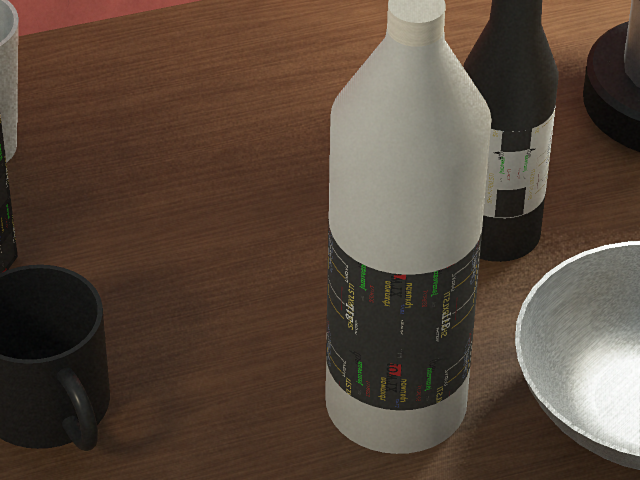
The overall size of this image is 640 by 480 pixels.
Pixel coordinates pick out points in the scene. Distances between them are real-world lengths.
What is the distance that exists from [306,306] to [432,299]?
193 mm

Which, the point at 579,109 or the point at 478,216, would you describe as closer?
the point at 478,216

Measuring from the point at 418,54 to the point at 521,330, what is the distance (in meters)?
0.248

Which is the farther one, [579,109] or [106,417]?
[579,109]

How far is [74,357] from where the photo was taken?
1292 mm

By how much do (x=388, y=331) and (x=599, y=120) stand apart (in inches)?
13.64

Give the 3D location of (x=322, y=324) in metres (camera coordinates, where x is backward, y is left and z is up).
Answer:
(-1.411, -0.002, -0.054)

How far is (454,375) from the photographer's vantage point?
1306 millimetres

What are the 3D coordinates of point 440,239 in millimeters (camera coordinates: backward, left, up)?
(-1212, -66, 0)

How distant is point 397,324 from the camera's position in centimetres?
125.5

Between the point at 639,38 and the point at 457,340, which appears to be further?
the point at 639,38

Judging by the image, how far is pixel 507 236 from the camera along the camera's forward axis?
4.716ft

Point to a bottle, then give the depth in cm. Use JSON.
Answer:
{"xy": [404, 237], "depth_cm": 120.7}

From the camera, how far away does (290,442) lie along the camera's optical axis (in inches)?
52.80

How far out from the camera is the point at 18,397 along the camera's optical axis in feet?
4.278

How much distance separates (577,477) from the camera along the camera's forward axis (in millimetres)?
1324

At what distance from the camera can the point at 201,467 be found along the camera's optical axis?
1326 mm

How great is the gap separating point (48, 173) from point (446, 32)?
0.320 metres
